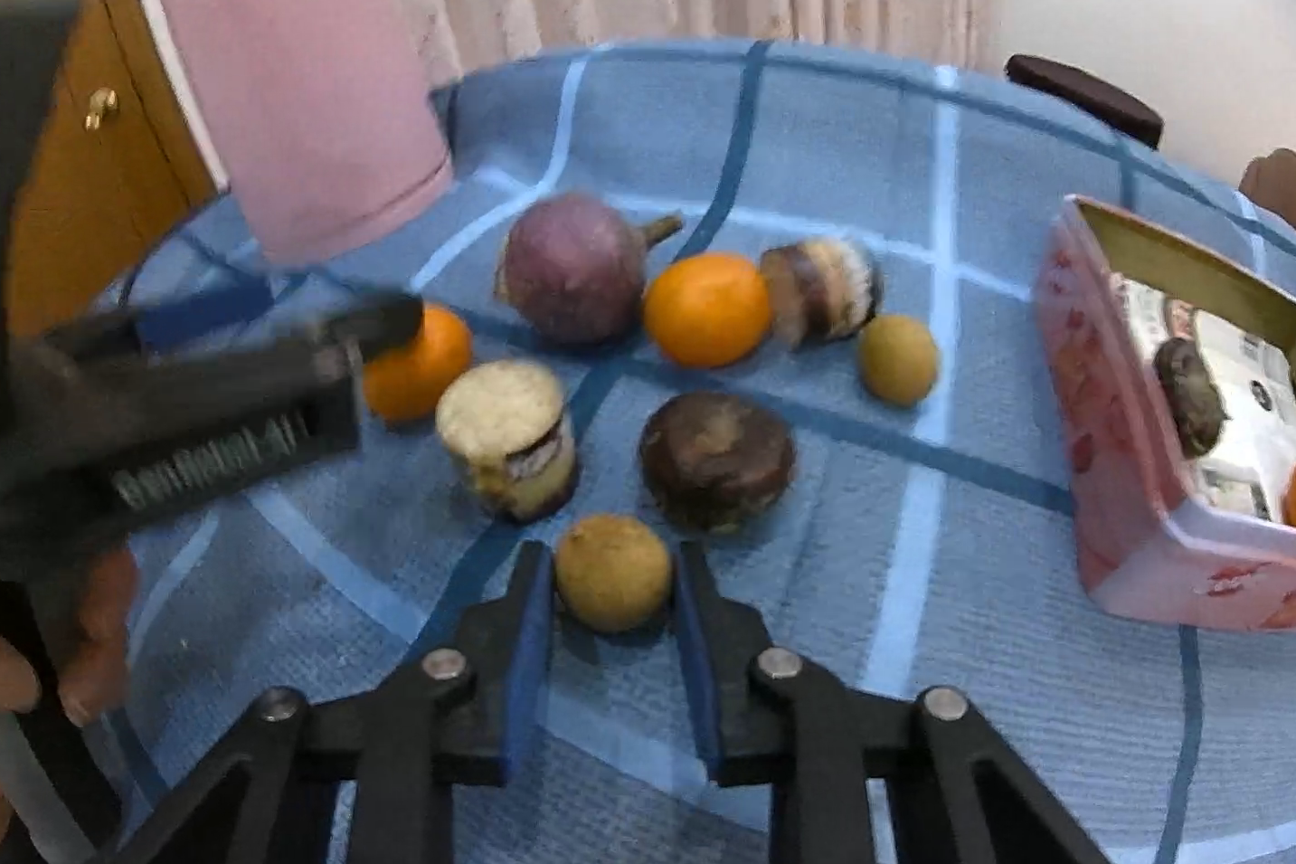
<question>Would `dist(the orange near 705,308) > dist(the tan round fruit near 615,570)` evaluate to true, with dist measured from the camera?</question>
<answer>yes</answer>
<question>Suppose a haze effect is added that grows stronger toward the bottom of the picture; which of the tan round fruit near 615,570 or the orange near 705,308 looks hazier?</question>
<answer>the tan round fruit</answer>
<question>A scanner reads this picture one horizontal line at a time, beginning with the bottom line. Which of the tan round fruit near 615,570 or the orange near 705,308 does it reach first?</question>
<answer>the tan round fruit</answer>
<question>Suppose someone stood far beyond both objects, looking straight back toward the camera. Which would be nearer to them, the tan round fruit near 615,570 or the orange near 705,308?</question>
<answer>the orange</answer>
